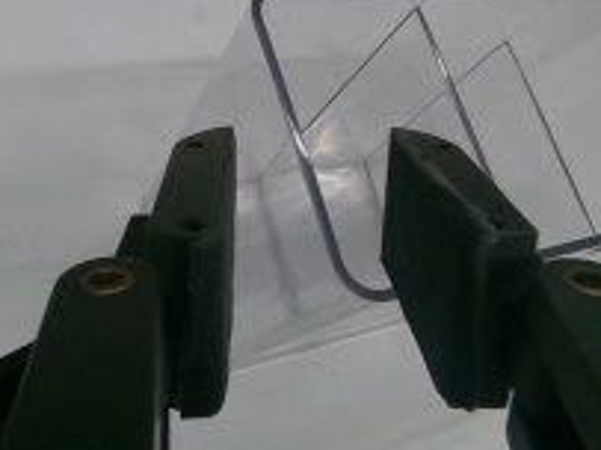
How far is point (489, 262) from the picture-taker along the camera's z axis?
3.13 inches

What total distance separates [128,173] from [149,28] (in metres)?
0.06

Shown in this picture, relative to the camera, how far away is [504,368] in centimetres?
8.1

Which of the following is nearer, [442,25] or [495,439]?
[442,25]

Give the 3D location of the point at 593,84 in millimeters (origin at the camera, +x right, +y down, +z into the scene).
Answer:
(86, -42, 190)

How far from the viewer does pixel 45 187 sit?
188mm

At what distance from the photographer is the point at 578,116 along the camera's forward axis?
196 mm

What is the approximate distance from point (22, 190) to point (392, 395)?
0.13 metres

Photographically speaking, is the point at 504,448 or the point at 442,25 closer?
the point at 442,25

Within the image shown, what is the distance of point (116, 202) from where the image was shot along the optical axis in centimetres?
19.6

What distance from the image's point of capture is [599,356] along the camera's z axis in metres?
0.07

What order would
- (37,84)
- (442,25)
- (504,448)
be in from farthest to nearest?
(504,448), (37,84), (442,25)

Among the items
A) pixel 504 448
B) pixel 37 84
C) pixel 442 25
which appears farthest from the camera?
pixel 504 448

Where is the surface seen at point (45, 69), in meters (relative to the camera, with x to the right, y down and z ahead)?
(-0.082, -0.050, 0.200)

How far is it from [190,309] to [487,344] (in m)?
0.04

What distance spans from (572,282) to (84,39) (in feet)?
0.60

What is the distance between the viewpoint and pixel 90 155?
197mm

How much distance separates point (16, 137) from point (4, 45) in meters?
0.03

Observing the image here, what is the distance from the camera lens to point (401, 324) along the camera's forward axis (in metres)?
0.22

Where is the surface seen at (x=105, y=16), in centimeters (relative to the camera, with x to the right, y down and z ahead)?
(-6.8, -7.2, 21.5)

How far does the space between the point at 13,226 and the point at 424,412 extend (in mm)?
140

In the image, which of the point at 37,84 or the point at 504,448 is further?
the point at 504,448

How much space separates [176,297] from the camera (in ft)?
0.25
